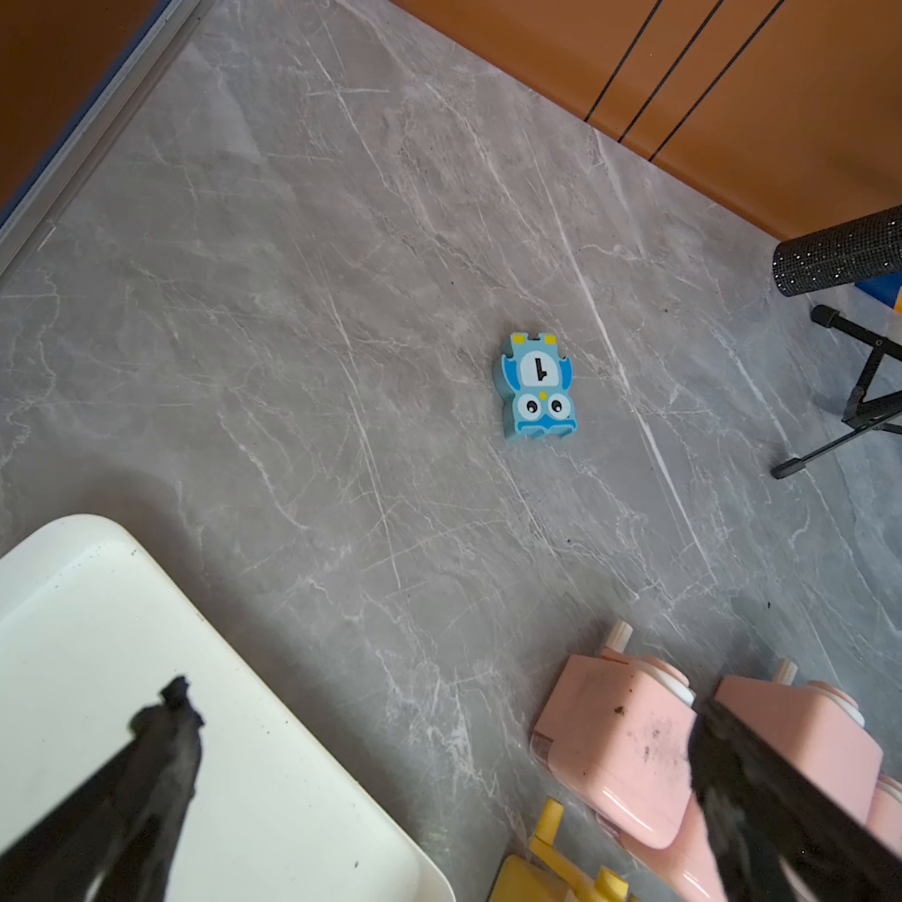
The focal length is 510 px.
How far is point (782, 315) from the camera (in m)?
0.462
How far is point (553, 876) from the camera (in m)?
0.282
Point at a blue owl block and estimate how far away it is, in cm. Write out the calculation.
Position in the image: (533, 373)
Edges: (530, 338), (538, 437)
Size in pixels = √((538 − 530)² + (437 − 338)²) = 99 px
Real size ≈ 6.7 cm
Distance = focal length × real size ÷ size in pixels = 510 × 6.7 ÷ 99 = 34.5 cm
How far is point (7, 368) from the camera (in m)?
0.280
